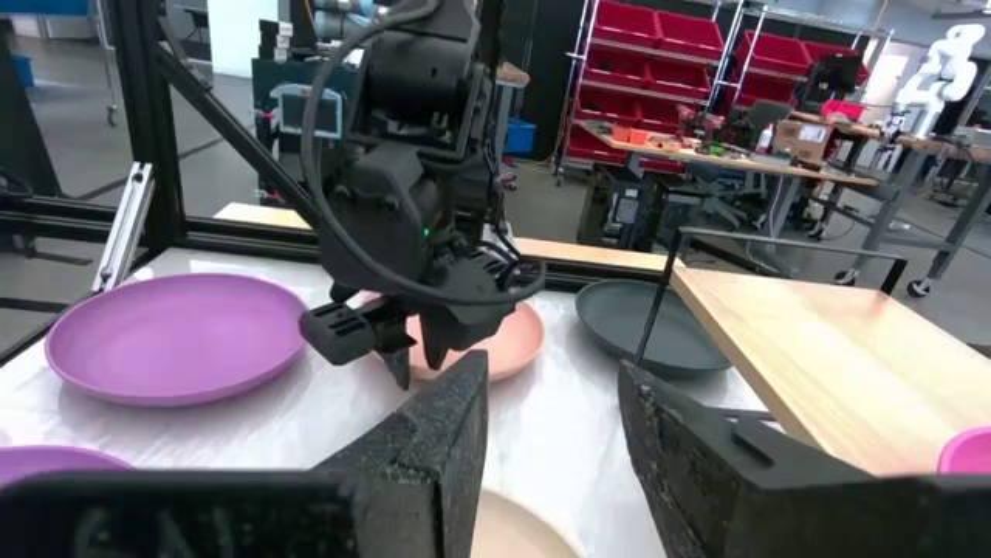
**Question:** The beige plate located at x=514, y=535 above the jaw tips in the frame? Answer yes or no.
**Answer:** No

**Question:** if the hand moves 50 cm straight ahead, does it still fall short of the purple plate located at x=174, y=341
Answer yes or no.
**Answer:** No

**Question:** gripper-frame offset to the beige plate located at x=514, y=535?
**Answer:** 0.1 cm left, 19.8 cm down, 13.7 cm forward

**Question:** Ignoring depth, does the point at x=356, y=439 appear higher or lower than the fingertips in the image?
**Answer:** Lower

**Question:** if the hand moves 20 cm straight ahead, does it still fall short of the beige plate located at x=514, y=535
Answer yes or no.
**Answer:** No

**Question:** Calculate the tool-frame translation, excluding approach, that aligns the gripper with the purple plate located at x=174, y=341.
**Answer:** 29.9 cm left, 14.9 cm down

